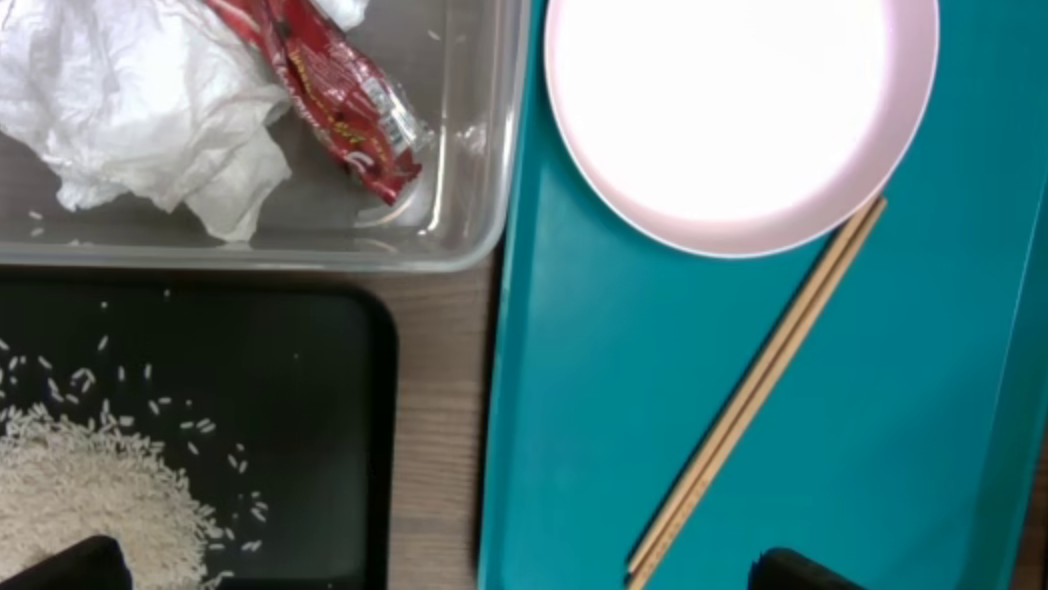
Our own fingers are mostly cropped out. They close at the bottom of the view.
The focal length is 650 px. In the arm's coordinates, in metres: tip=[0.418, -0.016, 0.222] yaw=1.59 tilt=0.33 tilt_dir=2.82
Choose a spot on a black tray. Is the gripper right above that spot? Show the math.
Black tray: at (265, 351)
Spot straight below the gripper: (385, 347)
Error right in the image ≈ -0.058 m
Error up in the image ≈ -0.001 m
Image right, in the arm's axes = (cos(yaw), sin(yaw)) = (cos(1.59), sin(1.59)) = (-0.019, 1.000)
Image up, in the arm's axes = (-sin(yaw), cos(yaw)) = (-1.000, -0.019)
Move = error right × image right + error up × image up = -0.058 × (-0.019, 1.000) + (-0.001) × (-1.000, -0.019) = (0.002, -0.058) m
New position = tip + move = (0.418, -0.016) + (0.002, -0.058) = (0.420, -0.074) m
Length of the move = √(0.002² + (-0.058)²) = 0.058 m
Lined up (within 0.02 m)? 0.058 ≥ 0.02, so no
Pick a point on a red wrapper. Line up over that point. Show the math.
Red wrapper: at (349, 101)
Spot straight below the gripper: (385, 347)
Error right in the image ≈ -0.017 m
Error up in the image ≈ 0.107 m
Image right, in the arm's axes = (cos(yaw), sin(yaw)) = (cos(1.59), sin(1.59)) = (-0.019, 1.000)
Image up, in the arm's axes = (-sin(yaw), cos(yaw)) = (-1.000, -0.019)
Move = error right × image right + error up × image up = -0.017 × (-0.019, 1.000) + 0.107 × (-1.000, -0.019) = (-0.107, -0.019) m
New position = tip + move = (0.418, -0.016) + (-0.107, -0.019) = (0.311, -0.035) m
Length of the move = √((-0.107)² + (-0.019)²) = 0.109 m
Lined up already (within 0.02 m)? 0.109 ≥ 0.02, so no
